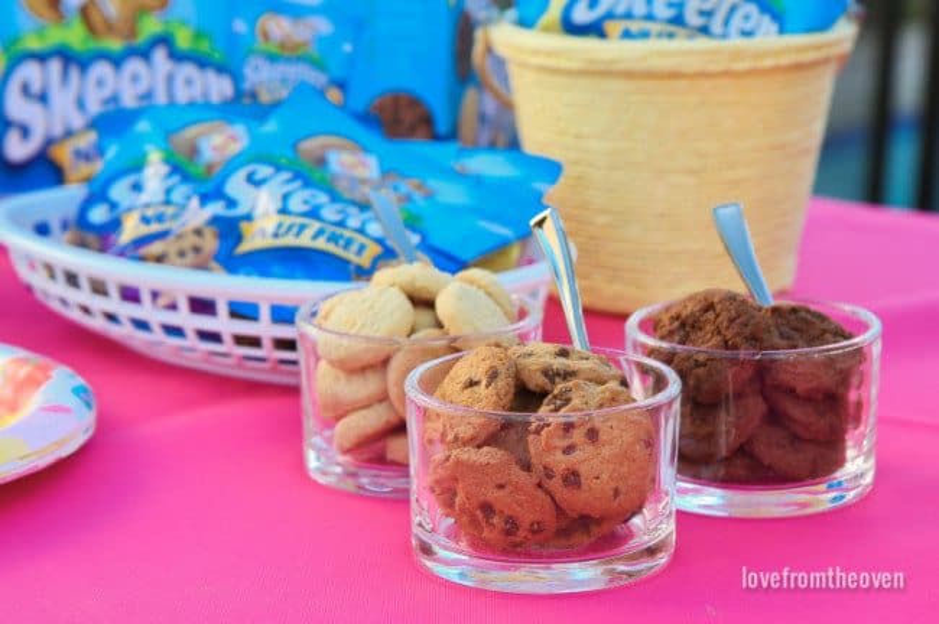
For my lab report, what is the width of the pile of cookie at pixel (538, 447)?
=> 0.087 m
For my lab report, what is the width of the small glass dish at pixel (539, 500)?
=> 0.098 m
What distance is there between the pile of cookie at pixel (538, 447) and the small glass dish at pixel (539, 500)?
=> 0.020 m
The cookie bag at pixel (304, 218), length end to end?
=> 0.152 m
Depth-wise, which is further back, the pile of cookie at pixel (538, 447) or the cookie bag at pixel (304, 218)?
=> the cookie bag
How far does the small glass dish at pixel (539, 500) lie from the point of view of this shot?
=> 0.738 m
